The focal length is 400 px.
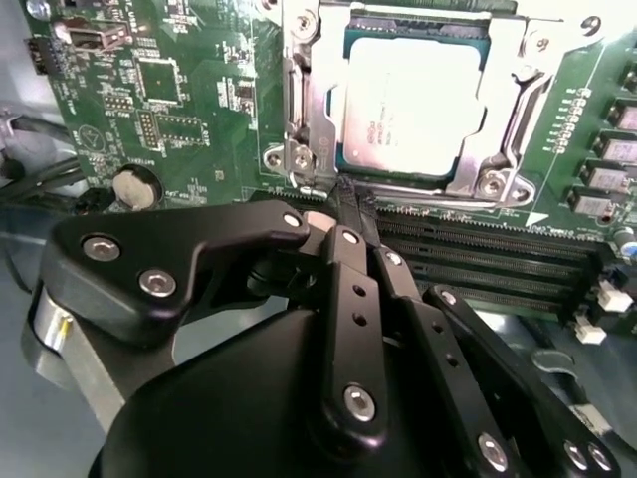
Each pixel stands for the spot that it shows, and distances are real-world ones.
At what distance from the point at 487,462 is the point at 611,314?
0.119 meters

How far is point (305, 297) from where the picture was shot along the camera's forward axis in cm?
11.0

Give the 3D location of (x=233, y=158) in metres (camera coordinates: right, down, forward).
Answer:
(-0.034, -0.032, 0.163)

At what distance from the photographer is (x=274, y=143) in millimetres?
155

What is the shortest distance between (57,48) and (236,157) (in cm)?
7.9

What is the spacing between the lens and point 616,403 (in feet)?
0.493

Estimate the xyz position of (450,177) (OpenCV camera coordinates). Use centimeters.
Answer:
(4.8, -2.1, 14.2)

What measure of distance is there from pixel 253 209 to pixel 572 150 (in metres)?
0.108

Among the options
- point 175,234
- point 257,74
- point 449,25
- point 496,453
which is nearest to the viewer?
point 496,453

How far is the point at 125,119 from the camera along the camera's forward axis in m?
0.163

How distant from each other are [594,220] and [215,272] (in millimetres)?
137

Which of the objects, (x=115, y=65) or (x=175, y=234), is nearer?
(x=175, y=234)

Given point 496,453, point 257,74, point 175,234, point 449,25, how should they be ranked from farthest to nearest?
point 257,74 → point 449,25 → point 175,234 → point 496,453

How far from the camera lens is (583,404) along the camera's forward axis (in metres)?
0.150

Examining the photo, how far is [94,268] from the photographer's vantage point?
67 mm

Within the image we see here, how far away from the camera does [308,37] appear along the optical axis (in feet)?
0.403

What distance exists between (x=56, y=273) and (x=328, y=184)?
0.106 metres

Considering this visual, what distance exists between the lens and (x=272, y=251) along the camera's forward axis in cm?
10.6

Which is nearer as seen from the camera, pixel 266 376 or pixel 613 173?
pixel 266 376

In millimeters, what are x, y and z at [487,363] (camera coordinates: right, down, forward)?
(43, 32, 99)

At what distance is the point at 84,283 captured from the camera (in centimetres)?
6.6

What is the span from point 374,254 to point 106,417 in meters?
0.084

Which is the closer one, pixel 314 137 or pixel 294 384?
pixel 294 384
